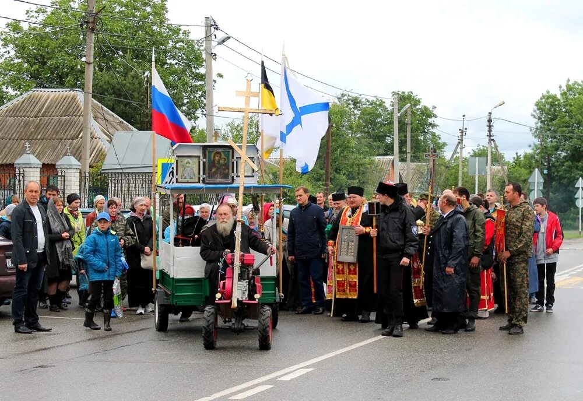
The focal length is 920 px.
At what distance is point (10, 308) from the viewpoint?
593 inches

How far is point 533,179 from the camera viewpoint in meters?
39.3

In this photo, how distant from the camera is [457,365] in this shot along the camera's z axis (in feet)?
30.8

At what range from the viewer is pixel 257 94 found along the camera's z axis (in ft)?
39.2

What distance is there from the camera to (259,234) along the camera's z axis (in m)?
11.6

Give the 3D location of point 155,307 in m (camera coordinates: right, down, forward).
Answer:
(-1.79, 1.41, 12.12)

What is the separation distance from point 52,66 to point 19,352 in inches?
1892

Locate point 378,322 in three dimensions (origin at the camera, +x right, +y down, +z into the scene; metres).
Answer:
(1.18, 1.65, 12.49)

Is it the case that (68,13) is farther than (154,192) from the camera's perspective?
Yes

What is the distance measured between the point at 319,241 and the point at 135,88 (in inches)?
1540

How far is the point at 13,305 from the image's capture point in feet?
39.3

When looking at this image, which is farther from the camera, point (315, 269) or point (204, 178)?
point (315, 269)

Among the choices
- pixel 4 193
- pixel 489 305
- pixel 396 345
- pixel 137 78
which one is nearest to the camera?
pixel 396 345

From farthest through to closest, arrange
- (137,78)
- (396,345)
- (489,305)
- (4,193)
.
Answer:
(137,78) → (4,193) → (489,305) → (396,345)

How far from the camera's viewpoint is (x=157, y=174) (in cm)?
1478

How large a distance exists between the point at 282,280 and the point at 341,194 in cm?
173

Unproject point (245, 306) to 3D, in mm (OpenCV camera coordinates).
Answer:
(-534, 1227, 10617)

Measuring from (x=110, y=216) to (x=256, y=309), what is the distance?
4204 mm

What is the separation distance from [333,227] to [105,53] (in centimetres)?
4397

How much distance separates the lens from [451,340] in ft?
36.8

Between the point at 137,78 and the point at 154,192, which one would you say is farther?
the point at 137,78

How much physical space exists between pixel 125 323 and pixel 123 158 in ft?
87.1

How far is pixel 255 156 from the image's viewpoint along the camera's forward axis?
12.4 metres
